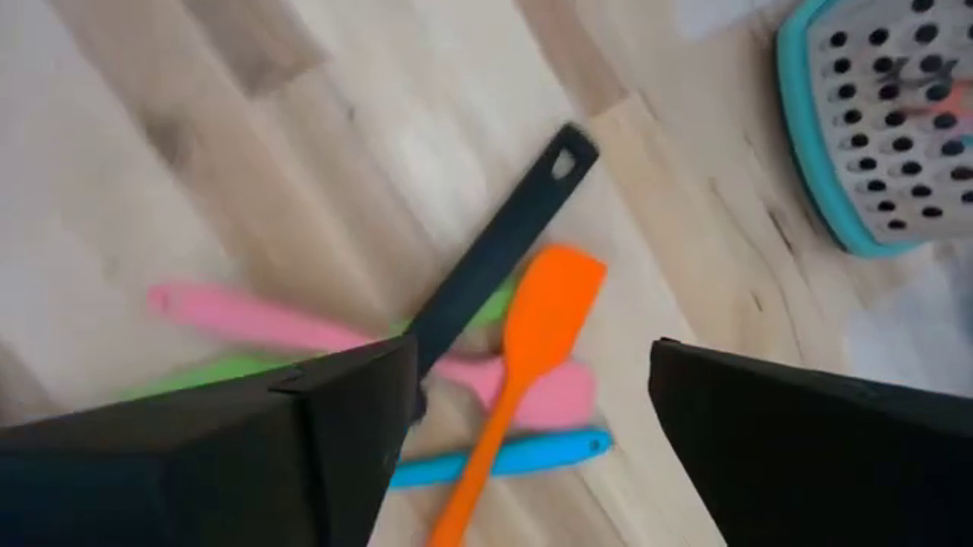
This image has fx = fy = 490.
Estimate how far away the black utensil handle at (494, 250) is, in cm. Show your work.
Real span ≈ 2.2 cm
Opposite edges: (478, 237), (514, 265)
Span in pixels = √((514 − 478)² + (265 − 237)²) = 46 px
Depth = focal length × real span ÷ span in pixels = 490 × 2.2 ÷ 46 = 23.4 cm
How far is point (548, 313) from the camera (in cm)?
24.6
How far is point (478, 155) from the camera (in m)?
0.239
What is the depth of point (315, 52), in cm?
21.8
